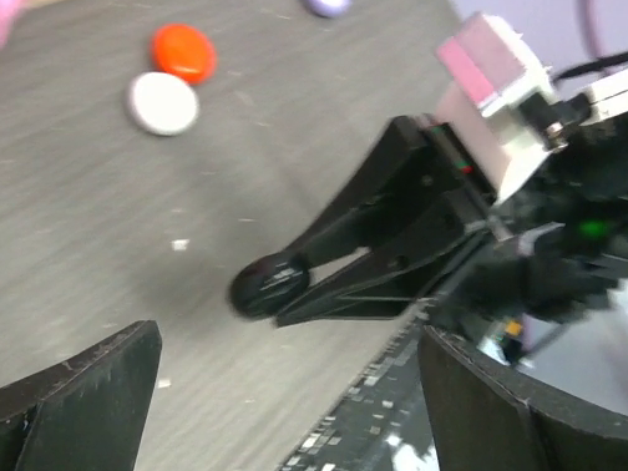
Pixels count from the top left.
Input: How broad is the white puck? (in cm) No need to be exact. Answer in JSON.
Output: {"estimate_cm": 5}
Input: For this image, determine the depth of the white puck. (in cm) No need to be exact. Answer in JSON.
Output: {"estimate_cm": 38}
